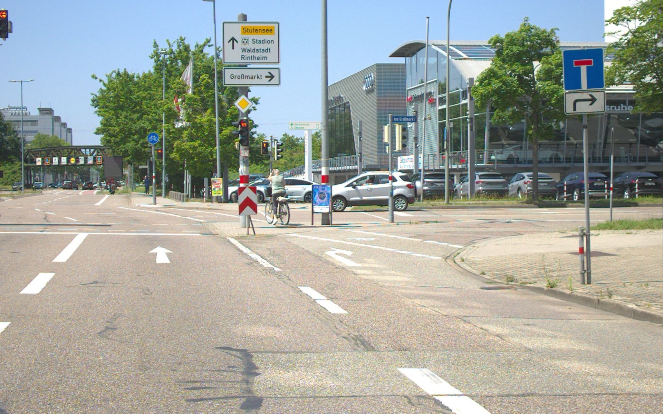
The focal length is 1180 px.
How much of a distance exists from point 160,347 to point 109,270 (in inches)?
340

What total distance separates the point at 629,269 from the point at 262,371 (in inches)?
451

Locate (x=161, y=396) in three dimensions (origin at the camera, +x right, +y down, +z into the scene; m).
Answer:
(-1.18, 1.36, 8.36)

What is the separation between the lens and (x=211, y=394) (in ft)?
27.8

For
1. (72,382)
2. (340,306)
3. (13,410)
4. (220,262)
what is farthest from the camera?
(220,262)

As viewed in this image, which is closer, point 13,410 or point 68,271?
point 13,410

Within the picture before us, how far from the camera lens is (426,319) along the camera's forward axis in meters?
13.1

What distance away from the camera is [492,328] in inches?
497

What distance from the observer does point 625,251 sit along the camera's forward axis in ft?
75.3

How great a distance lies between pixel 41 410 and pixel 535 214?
34.3 meters

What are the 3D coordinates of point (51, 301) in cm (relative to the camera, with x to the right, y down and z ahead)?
(-341, 120, 1453)

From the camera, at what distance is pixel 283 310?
45.5 ft

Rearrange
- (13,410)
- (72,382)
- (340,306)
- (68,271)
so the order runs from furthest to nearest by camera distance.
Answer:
1. (68,271)
2. (340,306)
3. (72,382)
4. (13,410)

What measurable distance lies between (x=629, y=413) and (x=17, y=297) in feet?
29.9

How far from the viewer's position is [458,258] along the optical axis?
2357 cm

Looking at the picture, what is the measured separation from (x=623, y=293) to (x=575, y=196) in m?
38.0

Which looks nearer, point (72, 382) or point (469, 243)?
point (72, 382)

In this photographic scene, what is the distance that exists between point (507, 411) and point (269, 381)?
2.10 m

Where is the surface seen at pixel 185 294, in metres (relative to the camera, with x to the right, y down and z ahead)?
(-1.89, 1.20, 15.63)

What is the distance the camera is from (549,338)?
11771mm

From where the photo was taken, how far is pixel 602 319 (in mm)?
13956

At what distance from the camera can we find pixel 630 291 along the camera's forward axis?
1613cm

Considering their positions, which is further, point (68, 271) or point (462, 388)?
point (68, 271)
